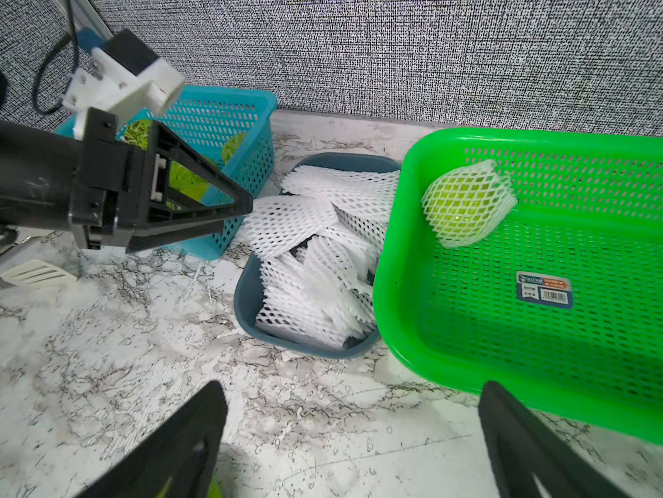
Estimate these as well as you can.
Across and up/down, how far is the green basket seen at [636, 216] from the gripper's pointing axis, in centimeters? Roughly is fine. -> Go 33 cm right and 3 cm down.
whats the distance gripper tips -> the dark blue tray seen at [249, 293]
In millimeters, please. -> Something like 243 mm.
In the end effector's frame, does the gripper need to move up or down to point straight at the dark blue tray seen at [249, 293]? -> Shift down.
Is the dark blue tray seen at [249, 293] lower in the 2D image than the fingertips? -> No.
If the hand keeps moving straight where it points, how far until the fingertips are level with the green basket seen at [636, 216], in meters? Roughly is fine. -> Estimated 0.25 m.
